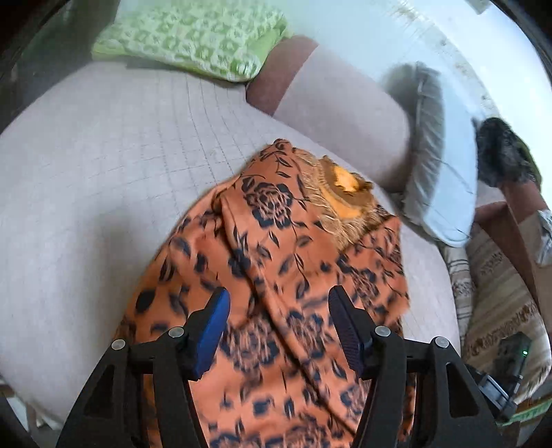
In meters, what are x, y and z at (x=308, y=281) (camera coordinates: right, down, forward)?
(0.045, 0.069, 0.273)

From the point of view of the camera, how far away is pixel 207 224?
252 millimetres

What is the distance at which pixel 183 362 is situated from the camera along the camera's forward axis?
0.061 metres

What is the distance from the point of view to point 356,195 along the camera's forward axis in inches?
16.96

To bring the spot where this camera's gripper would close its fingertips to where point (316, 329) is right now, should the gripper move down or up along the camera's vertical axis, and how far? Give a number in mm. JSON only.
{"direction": "down", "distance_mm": 92}

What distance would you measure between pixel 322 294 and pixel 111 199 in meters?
0.311

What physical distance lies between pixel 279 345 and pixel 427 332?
356 mm

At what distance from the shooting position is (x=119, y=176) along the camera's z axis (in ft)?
0.781

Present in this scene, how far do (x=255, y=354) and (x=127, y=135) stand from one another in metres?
0.382

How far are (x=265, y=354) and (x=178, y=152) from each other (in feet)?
1.036

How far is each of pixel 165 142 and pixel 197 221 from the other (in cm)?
16.9

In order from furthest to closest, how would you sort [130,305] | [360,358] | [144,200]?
[144,200], [130,305], [360,358]

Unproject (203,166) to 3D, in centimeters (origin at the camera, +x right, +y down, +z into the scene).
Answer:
(-11.3, -9.9, 31.3)

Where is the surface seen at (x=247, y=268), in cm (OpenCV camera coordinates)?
(-3.2, 4.5, 24.1)

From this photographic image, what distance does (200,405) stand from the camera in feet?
0.489

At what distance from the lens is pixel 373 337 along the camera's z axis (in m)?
0.069

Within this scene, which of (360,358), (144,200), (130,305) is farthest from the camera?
(144,200)

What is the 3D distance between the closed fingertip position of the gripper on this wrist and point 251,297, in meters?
0.118

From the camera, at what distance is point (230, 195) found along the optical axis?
0.912 ft

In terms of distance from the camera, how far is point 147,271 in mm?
201

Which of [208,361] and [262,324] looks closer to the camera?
[208,361]

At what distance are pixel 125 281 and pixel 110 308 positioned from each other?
0.123ft

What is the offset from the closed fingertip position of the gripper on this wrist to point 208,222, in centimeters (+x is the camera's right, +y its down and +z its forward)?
(-8.1, -4.4, 12.4)

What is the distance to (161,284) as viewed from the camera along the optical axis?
0.649ft

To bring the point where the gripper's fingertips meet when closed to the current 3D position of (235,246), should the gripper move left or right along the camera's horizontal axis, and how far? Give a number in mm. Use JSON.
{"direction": "left", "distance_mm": 46}

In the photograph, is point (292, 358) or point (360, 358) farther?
point (292, 358)
